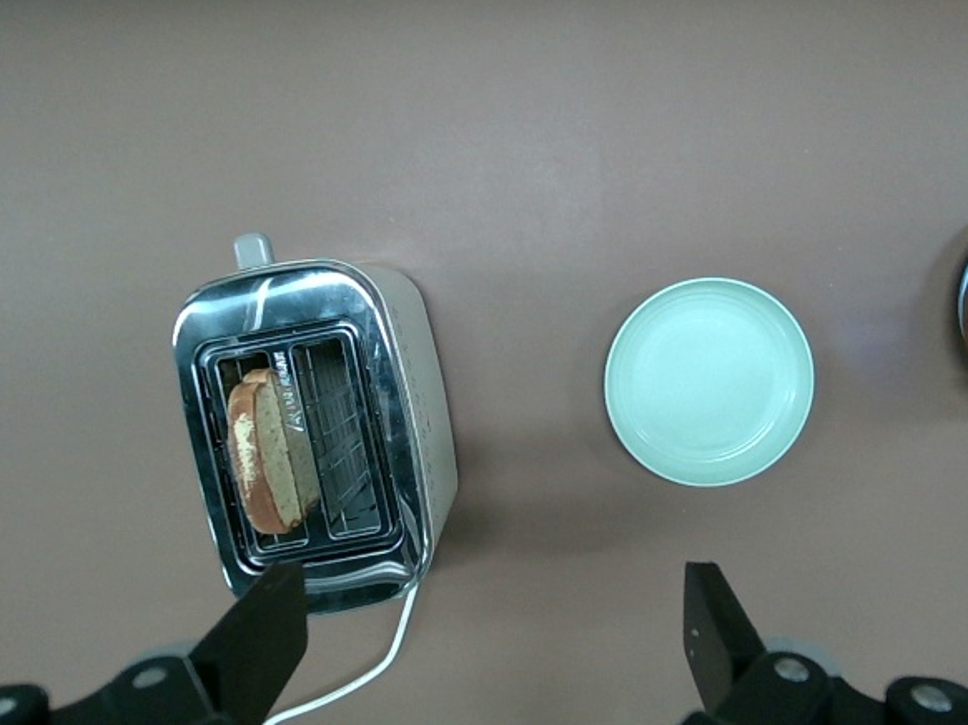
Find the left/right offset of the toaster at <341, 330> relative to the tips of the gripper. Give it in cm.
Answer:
12.3 cm left
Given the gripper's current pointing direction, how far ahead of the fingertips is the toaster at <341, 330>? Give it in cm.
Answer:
roughly 27.7 cm
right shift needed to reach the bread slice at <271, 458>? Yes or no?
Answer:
no
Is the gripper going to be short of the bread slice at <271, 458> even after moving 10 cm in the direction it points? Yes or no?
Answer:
yes
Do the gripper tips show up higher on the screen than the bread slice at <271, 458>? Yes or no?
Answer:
no
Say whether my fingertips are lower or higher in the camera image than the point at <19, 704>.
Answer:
higher
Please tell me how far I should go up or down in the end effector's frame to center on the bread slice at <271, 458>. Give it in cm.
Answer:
3.8 cm down
